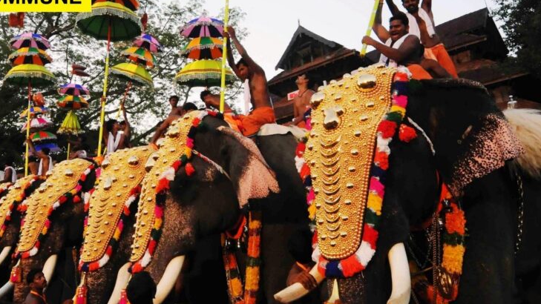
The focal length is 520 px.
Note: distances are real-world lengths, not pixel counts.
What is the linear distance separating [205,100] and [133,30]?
2824mm

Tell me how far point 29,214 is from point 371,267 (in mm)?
4912

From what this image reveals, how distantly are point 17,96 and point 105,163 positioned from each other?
1856cm

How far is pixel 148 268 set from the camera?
3.81 metres

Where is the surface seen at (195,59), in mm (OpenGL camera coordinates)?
(-1303, 1604, -8893)

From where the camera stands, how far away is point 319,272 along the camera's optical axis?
2.72 m

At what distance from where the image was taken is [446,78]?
372cm

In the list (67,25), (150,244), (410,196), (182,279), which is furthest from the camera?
(67,25)

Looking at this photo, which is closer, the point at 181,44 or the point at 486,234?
the point at 486,234

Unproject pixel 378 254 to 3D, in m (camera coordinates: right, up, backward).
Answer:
(0.54, -0.52, -2.65)

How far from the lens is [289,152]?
5.00 m

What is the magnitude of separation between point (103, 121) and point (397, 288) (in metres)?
6.52

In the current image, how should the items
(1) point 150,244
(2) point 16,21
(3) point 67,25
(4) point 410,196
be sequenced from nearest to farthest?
(4) point 410,196, (1) point 150,244, (2) point 16,21, (3) point 67,25

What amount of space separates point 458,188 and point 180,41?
2196 cm

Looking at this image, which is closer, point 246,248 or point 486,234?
point 486,234

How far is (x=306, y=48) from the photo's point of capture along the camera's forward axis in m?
25.2

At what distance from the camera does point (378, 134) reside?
294 cm

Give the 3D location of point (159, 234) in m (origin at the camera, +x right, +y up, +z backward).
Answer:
(-0.87, -0.64, -3.97)

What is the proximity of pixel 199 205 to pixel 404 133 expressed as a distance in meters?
1.85

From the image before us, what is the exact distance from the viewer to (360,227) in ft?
8.77

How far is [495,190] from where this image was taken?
3.47m

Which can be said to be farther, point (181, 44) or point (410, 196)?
point (181, 44)

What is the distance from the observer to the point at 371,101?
313 cm
